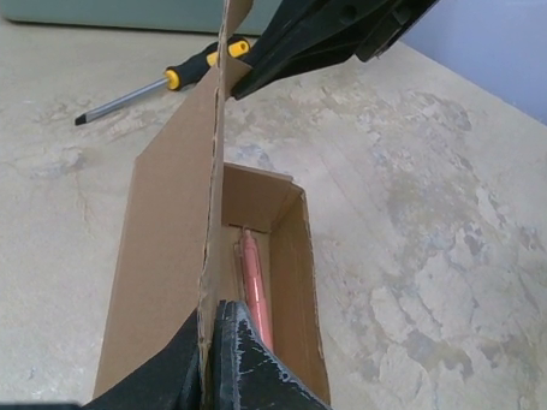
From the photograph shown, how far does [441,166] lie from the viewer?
1.643 ft

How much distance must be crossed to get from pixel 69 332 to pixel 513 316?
0.31 m

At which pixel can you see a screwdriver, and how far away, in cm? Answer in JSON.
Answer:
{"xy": [159, 84], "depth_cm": 45.5}

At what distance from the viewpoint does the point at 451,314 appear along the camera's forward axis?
0.37 m

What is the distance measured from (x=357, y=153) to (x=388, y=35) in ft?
0.63

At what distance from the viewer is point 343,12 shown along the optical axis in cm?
26.5

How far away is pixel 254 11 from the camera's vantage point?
1.791 feet

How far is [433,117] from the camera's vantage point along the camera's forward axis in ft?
1.85

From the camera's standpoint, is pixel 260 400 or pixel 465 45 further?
pixel 465 45

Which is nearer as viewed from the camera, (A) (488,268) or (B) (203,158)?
(B) (203,158)

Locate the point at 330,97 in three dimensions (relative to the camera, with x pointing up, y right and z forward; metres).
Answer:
(0.108, 0.056, 0.534)

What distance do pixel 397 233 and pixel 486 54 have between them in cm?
38.5

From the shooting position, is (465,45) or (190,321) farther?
(465,45)

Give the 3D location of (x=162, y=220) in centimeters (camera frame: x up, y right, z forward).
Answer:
(-0.6, -4.4, 20.2)

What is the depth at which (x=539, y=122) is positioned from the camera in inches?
24.65

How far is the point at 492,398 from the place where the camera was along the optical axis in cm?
32.9

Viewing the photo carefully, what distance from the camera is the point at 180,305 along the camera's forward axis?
163 millimetres

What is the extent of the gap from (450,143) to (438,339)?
9.74 inches
